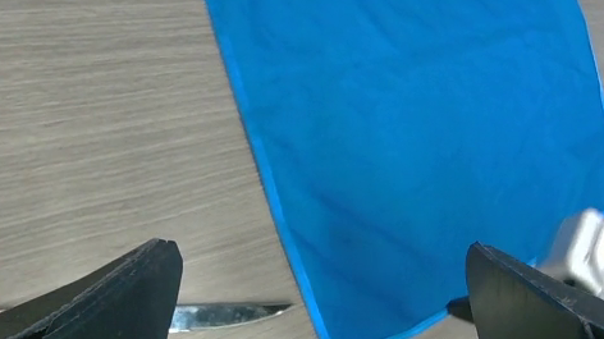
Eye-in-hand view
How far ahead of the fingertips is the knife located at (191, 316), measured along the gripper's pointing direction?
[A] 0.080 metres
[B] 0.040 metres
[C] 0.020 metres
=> A
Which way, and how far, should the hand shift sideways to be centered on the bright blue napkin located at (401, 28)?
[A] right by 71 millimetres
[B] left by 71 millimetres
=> A
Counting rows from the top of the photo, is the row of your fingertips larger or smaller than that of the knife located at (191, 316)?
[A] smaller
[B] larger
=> A
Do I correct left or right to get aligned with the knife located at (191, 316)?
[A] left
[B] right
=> A
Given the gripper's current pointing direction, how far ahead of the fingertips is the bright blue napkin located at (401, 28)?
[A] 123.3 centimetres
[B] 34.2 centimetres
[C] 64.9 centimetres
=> B
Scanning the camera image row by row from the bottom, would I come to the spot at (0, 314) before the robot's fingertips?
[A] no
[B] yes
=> B
